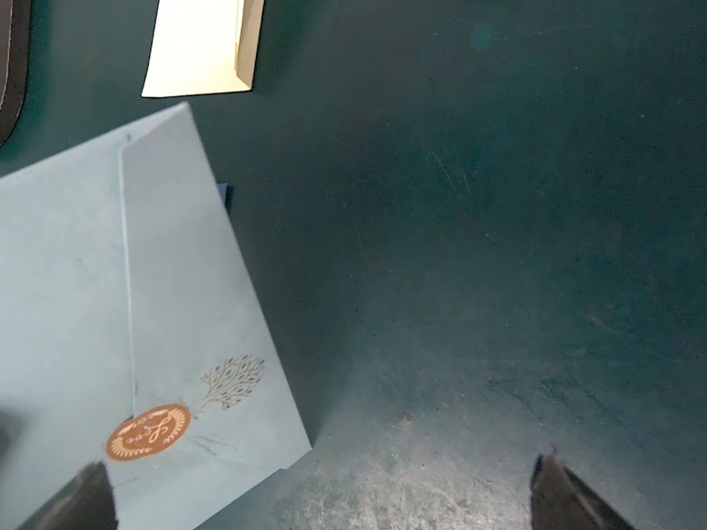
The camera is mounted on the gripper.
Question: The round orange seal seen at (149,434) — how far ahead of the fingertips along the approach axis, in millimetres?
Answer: 59

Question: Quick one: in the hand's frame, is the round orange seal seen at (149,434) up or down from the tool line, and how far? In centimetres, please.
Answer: down by 5.2

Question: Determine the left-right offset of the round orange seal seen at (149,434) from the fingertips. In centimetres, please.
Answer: left by 6.4

